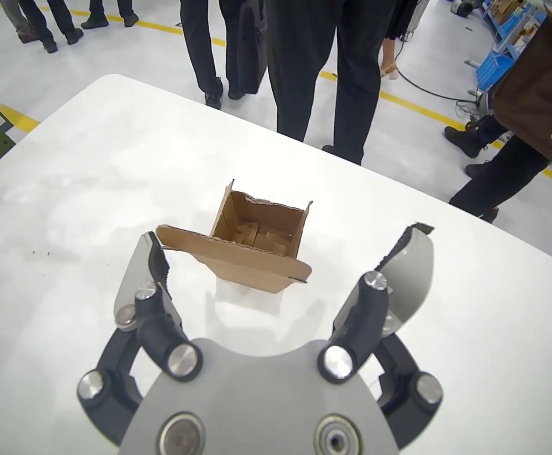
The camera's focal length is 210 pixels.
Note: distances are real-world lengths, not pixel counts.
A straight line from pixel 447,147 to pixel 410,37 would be 180 centimeters long.
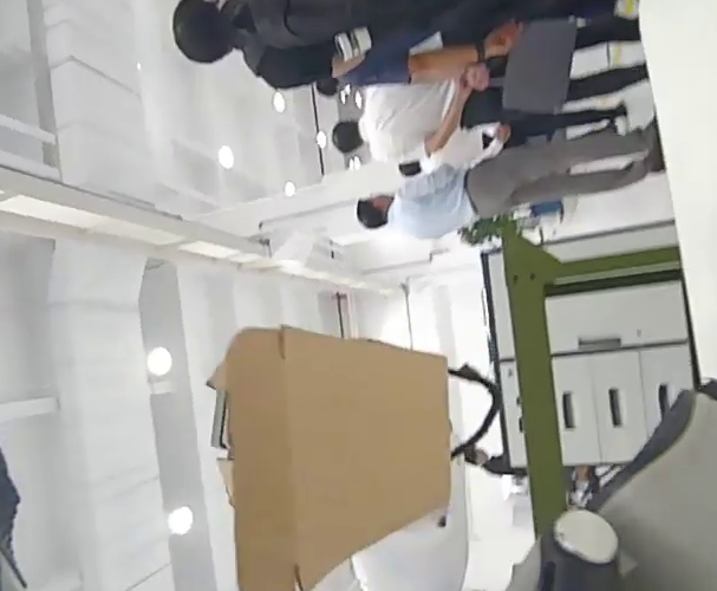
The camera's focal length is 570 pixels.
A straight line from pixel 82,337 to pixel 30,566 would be 182 centimeters long.
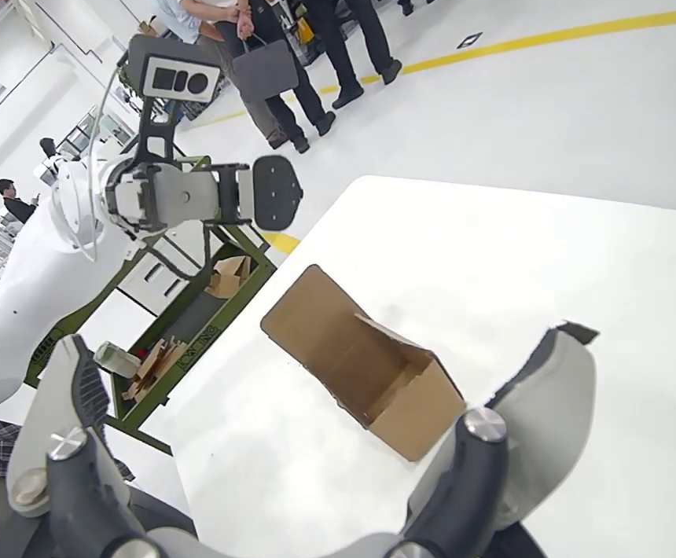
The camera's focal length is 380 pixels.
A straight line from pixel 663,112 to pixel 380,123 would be 134 centimeters long.
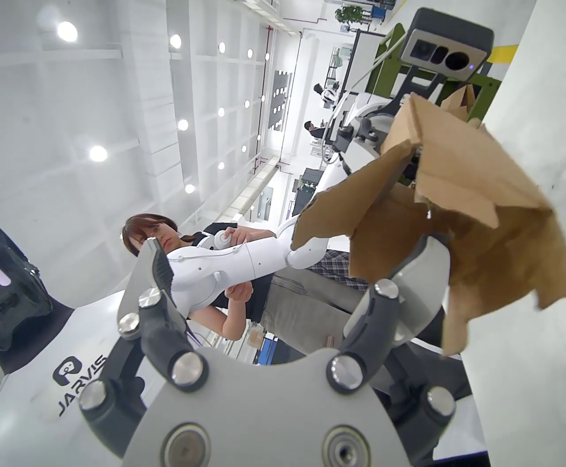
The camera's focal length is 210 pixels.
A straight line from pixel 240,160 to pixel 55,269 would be 460 centimeters long.
